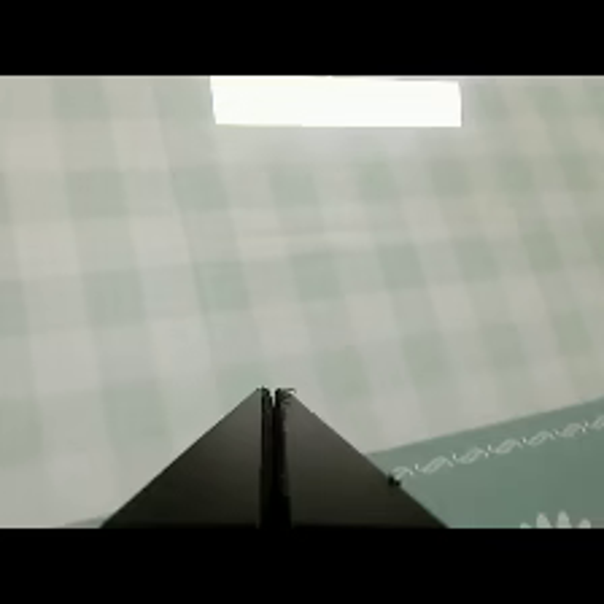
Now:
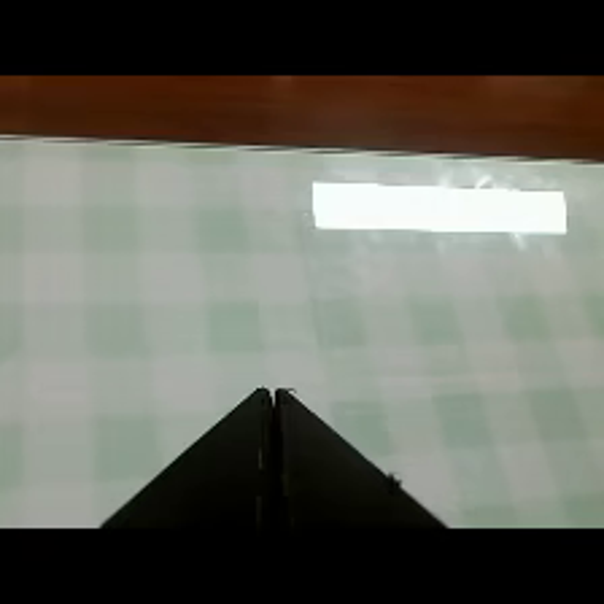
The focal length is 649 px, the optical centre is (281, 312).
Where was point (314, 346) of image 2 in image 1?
[175, 214]
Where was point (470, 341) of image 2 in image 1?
[324, 207]
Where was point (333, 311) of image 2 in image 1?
[193, 182]
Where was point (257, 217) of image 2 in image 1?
[115, 92]
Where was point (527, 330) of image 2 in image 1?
[376, 196]
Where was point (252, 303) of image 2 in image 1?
[113, 175]
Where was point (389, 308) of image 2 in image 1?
[248, 178]
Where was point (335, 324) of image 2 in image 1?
[196, 194]
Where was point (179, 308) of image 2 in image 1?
[40, 181]
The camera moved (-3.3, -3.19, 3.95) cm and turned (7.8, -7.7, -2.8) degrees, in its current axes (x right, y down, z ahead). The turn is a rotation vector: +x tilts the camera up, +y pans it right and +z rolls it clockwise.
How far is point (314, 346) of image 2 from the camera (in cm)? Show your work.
Match in image 1: (175, 214)
Lens distortion: small
Without the rotation = (175, 214) rotated by (-7.8, 7.7, 2.8) degrees = (267, 301)
Parallax in x = 267 − 314 = -47 px
Pixels from centre = 267 − 281 = -14 px
Depth = (focal length × move right − pixels from centre × move ahead) ÷ parallax = (649 × (-3.3) − (-14) × 3.95) ÷ (-47) = (-2141.7 − (-55.3)) ÷ (-47) = -2086.4 ÷ (-47) = 44.4 cm
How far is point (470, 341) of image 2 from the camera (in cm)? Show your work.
Match in image 1: (324, 207)
Lens distortion: small
Without the rotation = (324, 207) rotated by (-7.8, 7.7, 2.8) degrees = (415, 300)
Parallax in x = 415 − 470 = -55 px
Pixels from centre = 415 − 281 = 134 px
Depth = (focal length × move right − pixels from centre × move ahead) ÷ parallax = (649 × (-3.3) − 134 × 3.95) ÷ (-55) = (-2141.7 − 529.3) ÷ (-55) = -2671 ÷ (-55) = 48.6 cm
